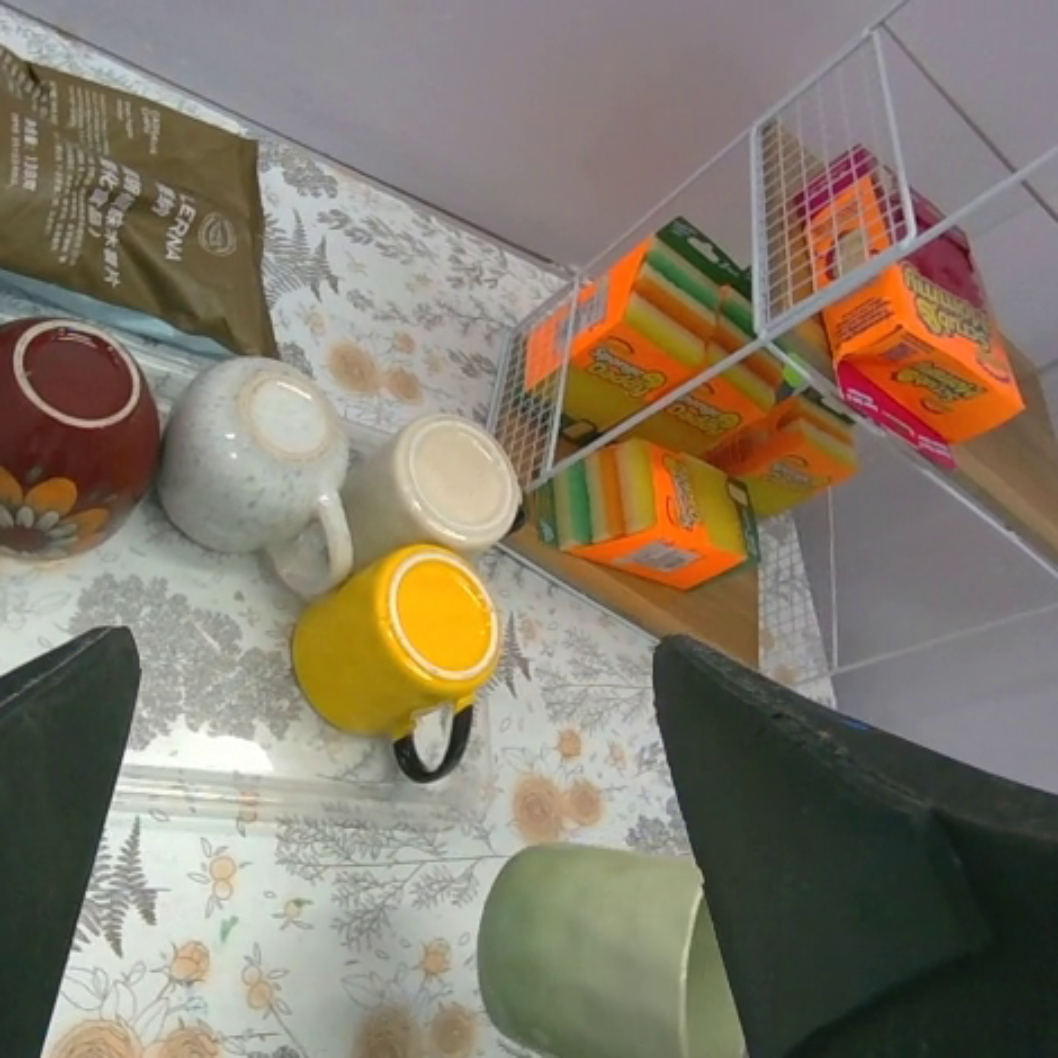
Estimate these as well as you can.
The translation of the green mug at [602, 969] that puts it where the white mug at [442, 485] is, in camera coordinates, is 50 mm to the left, 186 mm up and 169 mm forward.
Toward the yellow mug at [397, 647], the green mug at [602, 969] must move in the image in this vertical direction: up.
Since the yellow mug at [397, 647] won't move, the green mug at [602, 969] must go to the left in the image to meet it.
